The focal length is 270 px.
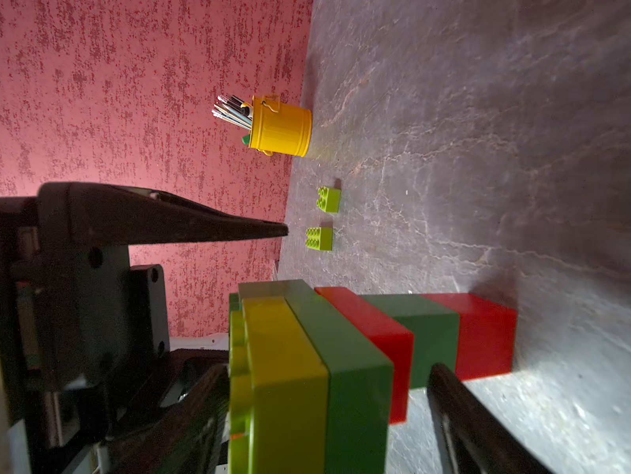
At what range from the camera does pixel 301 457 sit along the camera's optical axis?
0.228 ft

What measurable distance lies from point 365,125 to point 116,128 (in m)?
0.626

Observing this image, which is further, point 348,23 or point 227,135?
point 227,135

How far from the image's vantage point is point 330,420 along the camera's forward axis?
71 millimetres

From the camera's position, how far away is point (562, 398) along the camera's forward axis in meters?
0.115

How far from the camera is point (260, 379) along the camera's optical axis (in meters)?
0.068

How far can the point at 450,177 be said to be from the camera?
0.182 meters

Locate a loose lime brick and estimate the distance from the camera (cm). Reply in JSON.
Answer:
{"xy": [329, 200], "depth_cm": 36.7}

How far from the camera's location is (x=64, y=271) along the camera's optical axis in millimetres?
96

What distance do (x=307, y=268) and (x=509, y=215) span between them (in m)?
0.388

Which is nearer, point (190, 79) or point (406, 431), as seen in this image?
point (406, 431)

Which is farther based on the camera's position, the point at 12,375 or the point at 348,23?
the point at 348,23

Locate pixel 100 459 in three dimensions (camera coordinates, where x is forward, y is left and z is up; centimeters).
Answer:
(11.1, 8.6, -8.3)

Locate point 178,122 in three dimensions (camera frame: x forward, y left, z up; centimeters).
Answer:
(66.0, 33.5, 26.3)

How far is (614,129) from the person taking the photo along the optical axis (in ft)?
0.333

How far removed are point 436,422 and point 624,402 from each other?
0.074 meters

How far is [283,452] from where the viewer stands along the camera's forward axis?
68 mm

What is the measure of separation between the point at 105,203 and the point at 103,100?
0.705 meters

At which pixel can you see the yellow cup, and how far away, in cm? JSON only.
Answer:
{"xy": [282, 125], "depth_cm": 51.0}
